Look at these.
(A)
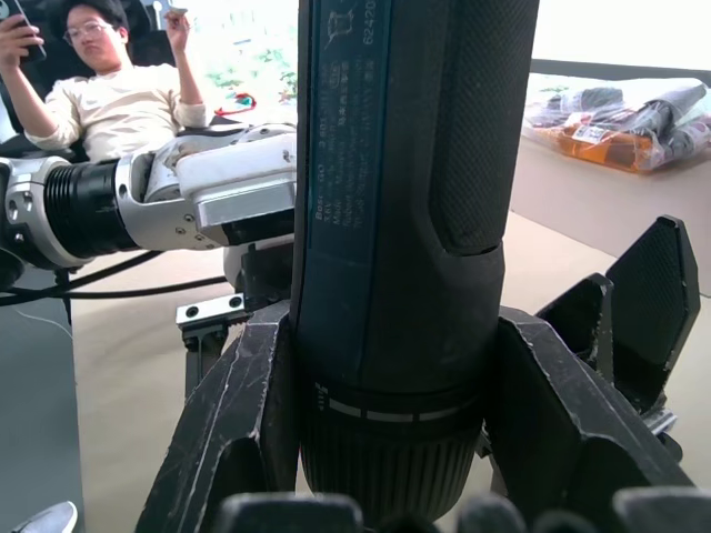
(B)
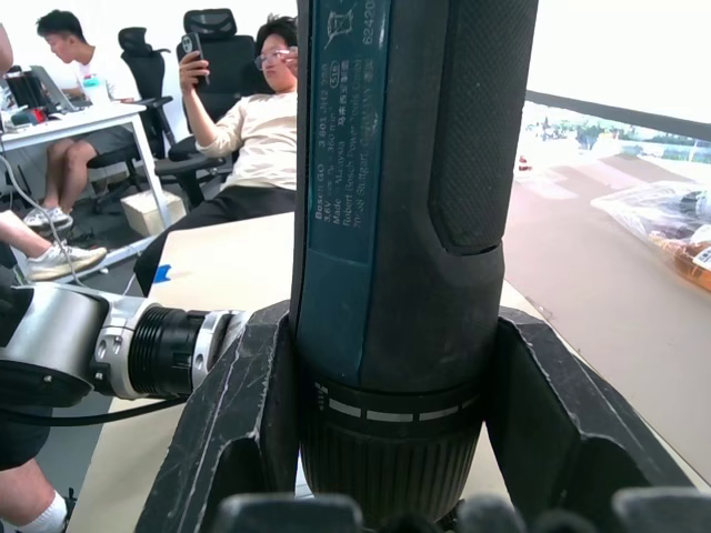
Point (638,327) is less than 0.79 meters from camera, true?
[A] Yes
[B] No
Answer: [A]
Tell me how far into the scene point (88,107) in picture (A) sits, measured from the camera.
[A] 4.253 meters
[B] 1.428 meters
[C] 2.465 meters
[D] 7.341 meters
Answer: [B]
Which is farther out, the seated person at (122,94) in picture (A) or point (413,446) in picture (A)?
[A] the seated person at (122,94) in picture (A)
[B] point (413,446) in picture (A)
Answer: [A]
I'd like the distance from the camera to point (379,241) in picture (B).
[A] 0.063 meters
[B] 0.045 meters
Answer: [A]
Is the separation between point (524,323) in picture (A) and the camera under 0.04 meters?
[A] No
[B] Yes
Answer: [A]
